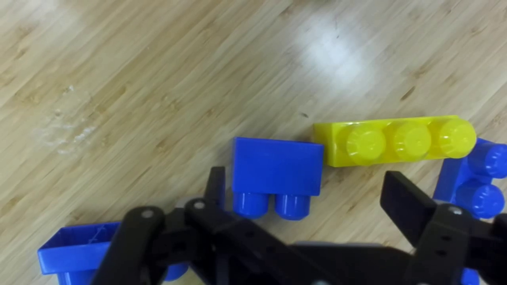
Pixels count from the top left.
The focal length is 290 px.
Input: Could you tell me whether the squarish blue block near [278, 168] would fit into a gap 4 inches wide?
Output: Yes
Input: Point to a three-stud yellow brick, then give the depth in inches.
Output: [396, 136], 7 inches
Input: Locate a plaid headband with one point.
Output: I can't tell, because I don't see any plaid headband.
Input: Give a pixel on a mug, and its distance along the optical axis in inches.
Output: I can't answer that: there isn't a mug in the photo.
